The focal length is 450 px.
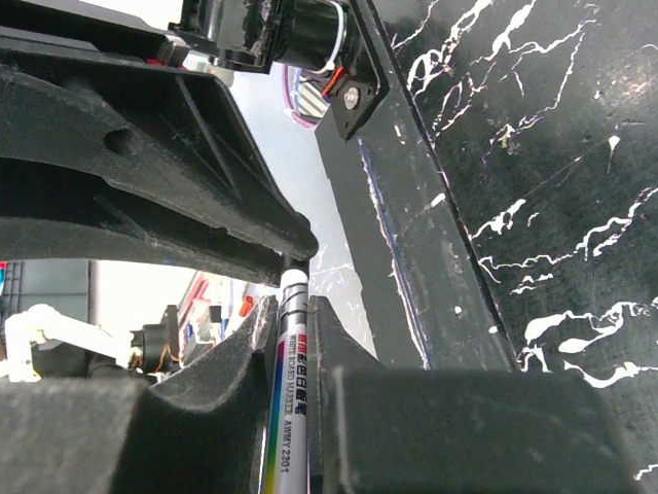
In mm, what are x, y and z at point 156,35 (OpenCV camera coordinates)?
(-61, -75, 157)

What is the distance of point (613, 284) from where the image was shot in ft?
0.681

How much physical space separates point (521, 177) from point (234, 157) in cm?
16.5

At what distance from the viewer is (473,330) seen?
27.9 cm

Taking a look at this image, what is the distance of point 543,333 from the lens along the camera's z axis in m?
0.237

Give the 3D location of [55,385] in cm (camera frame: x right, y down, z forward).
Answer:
(-2.1, 1.0, 3.3)

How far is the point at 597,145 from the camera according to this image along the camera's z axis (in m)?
0.216

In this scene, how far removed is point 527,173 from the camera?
249 mm

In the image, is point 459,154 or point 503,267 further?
point 459,154

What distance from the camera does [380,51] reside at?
1.237 ft

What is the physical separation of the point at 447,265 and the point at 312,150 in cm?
23.3

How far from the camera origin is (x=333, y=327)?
0.108 m

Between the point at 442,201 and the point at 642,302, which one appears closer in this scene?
the point at 642,302

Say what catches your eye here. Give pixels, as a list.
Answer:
- white whiteboard marker (286, 431)

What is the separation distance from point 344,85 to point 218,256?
30.6 centimetres

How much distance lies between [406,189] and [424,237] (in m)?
0.042

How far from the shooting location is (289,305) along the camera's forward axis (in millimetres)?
135

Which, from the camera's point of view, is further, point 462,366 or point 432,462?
point 462,366
